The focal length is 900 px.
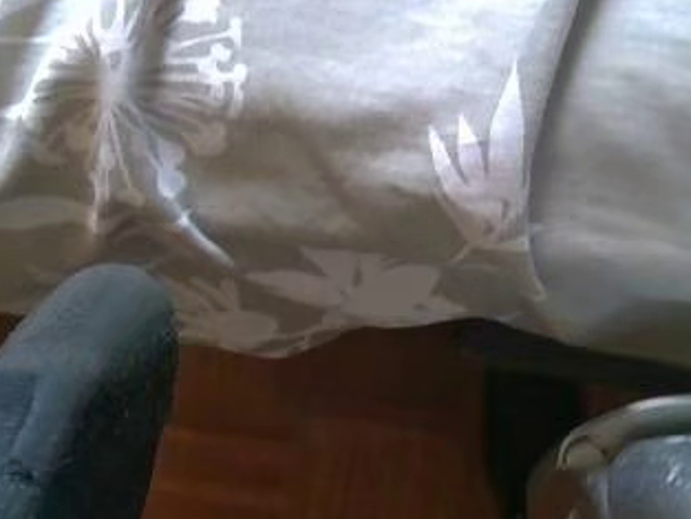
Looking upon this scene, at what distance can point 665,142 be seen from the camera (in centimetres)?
24.9

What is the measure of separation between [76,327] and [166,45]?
7.71 inches

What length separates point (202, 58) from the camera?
0.263 meters

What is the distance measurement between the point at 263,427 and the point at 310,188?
0.472m

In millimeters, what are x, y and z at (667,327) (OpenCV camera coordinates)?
(104, 22, 283)

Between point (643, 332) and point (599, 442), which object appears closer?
point (643, 332)

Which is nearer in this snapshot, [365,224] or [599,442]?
[365,224]

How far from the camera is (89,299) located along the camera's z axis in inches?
3.58

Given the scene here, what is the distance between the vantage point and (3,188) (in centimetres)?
28.7

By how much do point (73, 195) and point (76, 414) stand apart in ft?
0.741

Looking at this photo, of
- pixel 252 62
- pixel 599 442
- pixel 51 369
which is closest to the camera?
pixel 51 369

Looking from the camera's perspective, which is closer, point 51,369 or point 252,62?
point 51,369

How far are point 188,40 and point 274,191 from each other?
5.1 cm

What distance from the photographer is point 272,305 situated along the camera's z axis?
0.321m

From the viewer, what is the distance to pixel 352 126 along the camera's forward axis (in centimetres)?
26.0

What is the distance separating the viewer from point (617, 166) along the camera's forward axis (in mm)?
252

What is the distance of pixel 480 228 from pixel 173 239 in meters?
0.099

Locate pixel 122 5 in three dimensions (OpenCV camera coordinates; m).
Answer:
(-0.066, -0.075, 0.265)

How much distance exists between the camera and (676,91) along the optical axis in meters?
0.246

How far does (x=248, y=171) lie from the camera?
27.1 cm

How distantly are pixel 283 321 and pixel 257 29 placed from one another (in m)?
0.119

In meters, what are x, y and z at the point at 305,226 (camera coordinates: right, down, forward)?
(-0.013, -0.010, 0.278)

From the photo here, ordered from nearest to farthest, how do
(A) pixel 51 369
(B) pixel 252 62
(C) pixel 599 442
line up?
(A) pixel 51 369 → (B) pixel 252 62 → (C) pixel 599 442
